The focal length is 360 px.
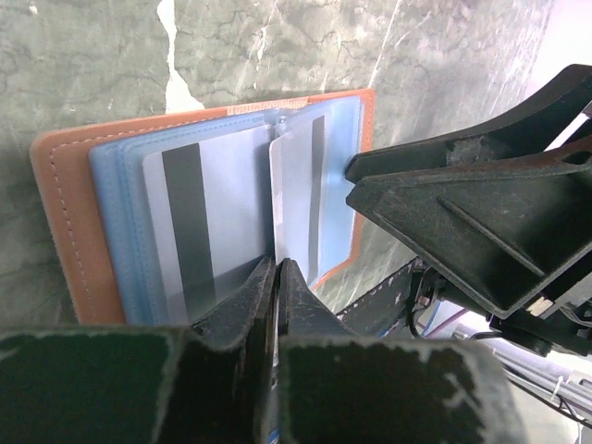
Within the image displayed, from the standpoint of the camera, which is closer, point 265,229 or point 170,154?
point 170,154

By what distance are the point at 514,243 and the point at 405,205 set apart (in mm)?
45

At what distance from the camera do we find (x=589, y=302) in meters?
0.327

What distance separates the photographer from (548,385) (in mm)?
637

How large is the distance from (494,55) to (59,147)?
15.42 inches

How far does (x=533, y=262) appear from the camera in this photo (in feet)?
0.458

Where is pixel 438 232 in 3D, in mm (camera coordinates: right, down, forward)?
(59, 3, 149)

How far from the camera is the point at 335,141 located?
0.173 m

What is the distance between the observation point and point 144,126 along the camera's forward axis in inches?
4.03

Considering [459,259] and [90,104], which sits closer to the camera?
[90,104]

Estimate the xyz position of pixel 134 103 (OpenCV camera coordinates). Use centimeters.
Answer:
(-4.4, -3.3, 9.9)

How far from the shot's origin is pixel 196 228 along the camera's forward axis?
4.65 inches

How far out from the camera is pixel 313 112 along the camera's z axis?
152 millimetres

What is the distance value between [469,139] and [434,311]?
0.339m

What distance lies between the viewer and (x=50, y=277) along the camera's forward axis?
0.096 m

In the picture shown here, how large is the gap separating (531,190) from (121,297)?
0.147 metres

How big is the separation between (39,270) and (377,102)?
17.6cm

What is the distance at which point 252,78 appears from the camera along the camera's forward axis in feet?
0.420

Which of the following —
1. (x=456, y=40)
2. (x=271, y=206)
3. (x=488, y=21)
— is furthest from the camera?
(x=488, y=21)

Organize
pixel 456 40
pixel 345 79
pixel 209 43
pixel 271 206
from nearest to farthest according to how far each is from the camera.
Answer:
pixel 209 43 → pixel 271 206 → pixel 345 79 → pixel 456 40

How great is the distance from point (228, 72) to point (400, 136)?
151 millimetres

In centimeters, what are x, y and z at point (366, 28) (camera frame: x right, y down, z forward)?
(3.4, -9.4, 17.2)

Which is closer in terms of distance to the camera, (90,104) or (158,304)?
(90,104)
